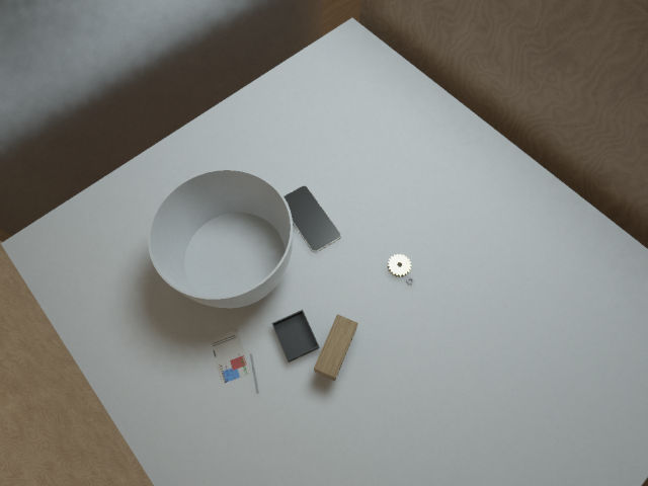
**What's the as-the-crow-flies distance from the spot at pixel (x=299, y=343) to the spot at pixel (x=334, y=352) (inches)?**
3.3 in

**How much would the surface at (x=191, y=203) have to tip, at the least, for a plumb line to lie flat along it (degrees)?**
9°

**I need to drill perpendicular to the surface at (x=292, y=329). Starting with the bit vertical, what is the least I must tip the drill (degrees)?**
0°

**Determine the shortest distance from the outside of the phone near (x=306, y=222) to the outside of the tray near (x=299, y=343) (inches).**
4.8 in

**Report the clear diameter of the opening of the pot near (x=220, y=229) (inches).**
9.5 in

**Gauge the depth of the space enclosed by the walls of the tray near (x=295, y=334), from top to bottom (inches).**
0.6 in

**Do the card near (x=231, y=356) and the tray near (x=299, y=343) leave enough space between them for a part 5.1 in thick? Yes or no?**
no

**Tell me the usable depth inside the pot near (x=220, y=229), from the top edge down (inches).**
5.1 in

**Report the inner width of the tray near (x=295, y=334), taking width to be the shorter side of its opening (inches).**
2.3 in

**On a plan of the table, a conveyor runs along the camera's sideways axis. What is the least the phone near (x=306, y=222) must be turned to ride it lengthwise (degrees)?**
57°

